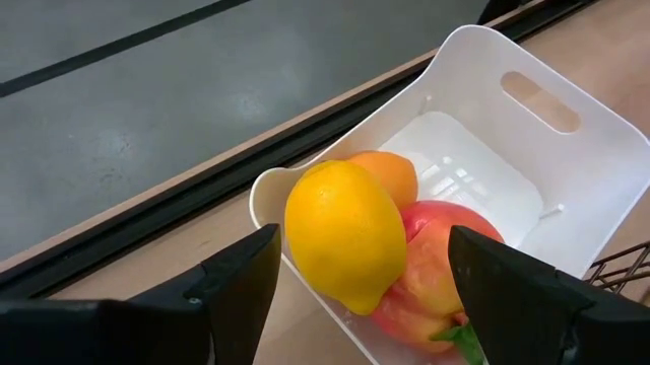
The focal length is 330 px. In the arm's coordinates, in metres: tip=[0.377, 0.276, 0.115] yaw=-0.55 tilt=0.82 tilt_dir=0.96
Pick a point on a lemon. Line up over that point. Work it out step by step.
Lemon: pixel (343, 235)
Spot straight below the gripper: (349, 261)
Offset right in the picture ≈ -0.003 m
Offset up in the picture ≈ 0.009 m
Picture right, in the arm's axes = (cos(yaw), sin(yaw)) = (cos(-0.55), sin(-0.55)) = (0.853, -0.523)
Picture up, in the arm's axes = (-sin(yaw), cos(yaw)) = (0.523, 0.853)
Move = offset right × picture right + offset up × picture up = -0.003 × (0.853, -0.523) + 0.009 × (0.523, 0.853) = (0.002, 0.009) m
Target = tip + move = (0.377, 0.276) + (0.002, 0.009) = (0.379, 0.285) m
Distance to move = √(0.002² + 0.009²) = 0.009 m
Lined up before moving (within 0.02 m)? 0.009 < 0.02, so yes
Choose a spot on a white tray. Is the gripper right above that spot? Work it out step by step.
White tray: pixel (569, 152)
Spot straight below the gripper: (349, 261)
Offset right in the picture ≈ 0.158 m
Offset up in the picture ≈ 0.086 m
Picture right, in the arm's axes = (cos(yaw), sin(yaw)) = (cos(-0.55), sin(-0.55)) = (0.853, -0.523)
Picture up, in the arm's axes = (-sin(yaw), cos(yaw)) = (0.523, 0.853)
Move = offset right × picture right + offset up × picture up = 0.158 × (0.853, -0.523) + 0.086 × (0.523, 0.853) = (0.180, -0.009) m
Target = tip + move = (0.377, 0.276) + (0.180, -0.009) = (0.557, 0.267) m
Distance to move = √(0.180² + (-0.009)²) = 0.180 m
Lined up (within 0.02 m)? 0.180 ≥ 0.02, so no
